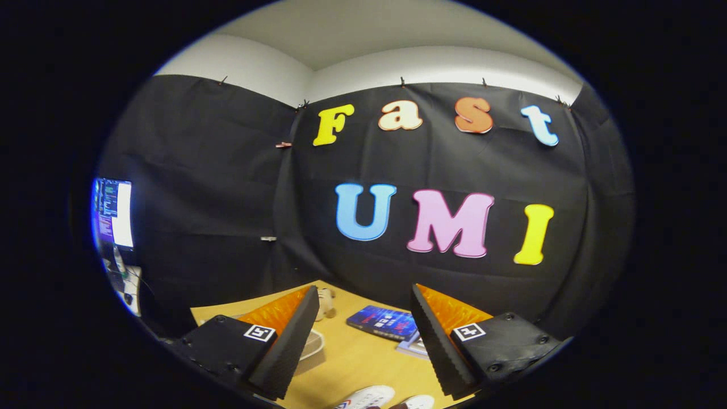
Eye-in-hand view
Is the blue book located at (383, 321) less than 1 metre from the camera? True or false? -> True
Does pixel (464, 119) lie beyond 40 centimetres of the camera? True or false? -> True
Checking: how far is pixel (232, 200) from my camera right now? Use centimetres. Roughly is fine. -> Approx. 95 centimetres
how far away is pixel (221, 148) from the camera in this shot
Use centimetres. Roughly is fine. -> Approx. 86 centimetres
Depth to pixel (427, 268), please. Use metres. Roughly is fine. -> Approx. 0.79 metres
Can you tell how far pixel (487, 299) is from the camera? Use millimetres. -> Approx. 636 millimetres
